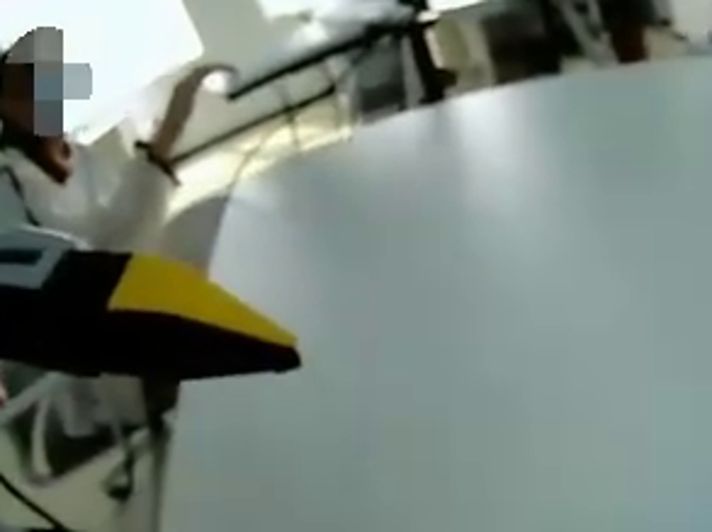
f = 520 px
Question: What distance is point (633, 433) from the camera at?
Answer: 18 centimeters

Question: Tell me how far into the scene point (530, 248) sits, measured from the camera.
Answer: 31 centimeters

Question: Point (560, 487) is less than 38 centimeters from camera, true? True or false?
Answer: True

